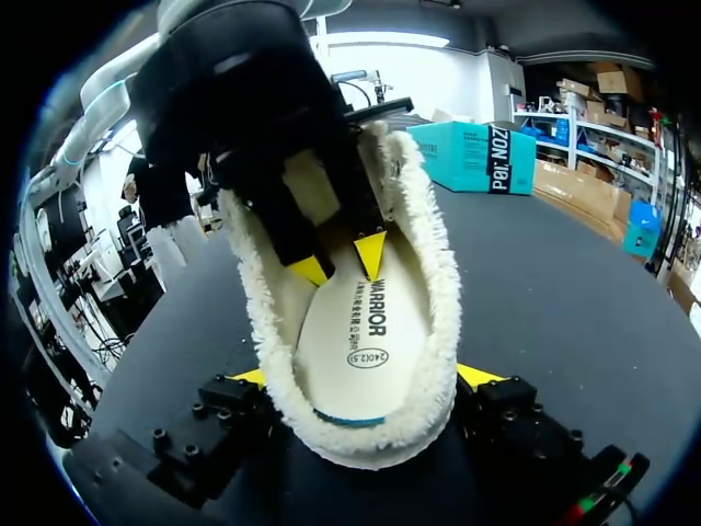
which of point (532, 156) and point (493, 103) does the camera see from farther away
Point (493, 103).
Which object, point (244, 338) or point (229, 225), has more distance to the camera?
Point (244, 338).
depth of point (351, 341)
0.099m.
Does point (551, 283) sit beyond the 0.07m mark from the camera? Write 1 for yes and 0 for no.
1
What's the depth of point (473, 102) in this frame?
2.703m.
